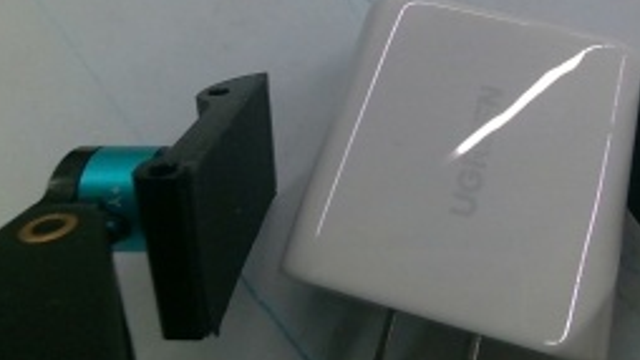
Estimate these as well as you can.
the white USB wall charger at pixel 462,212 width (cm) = 4.4
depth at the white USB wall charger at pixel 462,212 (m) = 0.077
